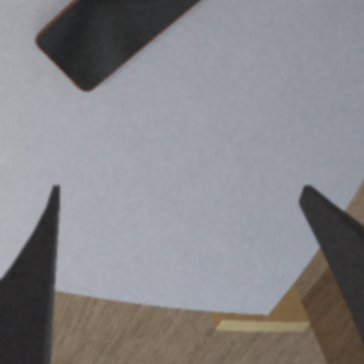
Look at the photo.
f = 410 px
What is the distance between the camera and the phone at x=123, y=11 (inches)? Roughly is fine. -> 12 in
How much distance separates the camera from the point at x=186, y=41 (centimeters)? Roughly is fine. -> 33 cm
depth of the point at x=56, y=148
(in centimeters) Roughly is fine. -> 36 cm
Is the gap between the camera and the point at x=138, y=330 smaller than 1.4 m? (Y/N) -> N
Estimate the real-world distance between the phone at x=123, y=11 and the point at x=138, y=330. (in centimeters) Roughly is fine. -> 202 cm
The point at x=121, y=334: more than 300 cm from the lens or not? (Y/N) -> N
